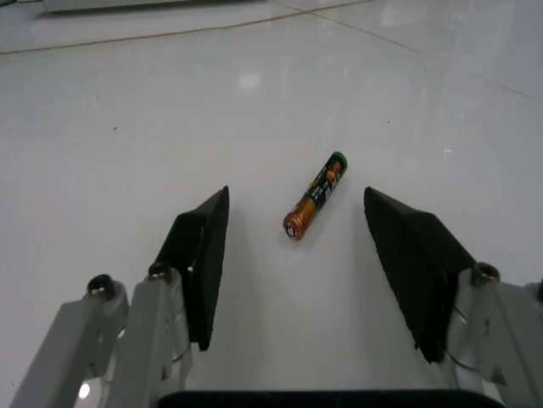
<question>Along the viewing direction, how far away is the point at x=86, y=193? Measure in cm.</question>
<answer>It's about 13.7 cm away.</answer>
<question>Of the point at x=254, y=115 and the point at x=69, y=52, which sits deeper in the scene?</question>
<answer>It would be the point at x=69, y=52.</answer>
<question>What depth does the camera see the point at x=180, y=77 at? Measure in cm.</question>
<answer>That's 19.3 cm.</answer>
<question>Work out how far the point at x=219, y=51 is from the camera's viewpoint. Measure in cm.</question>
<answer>It's 21.2 cm away.</answer>
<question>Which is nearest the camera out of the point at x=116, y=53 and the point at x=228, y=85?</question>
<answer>It looks like the point at x=228, y=85 is nearer.</answer>
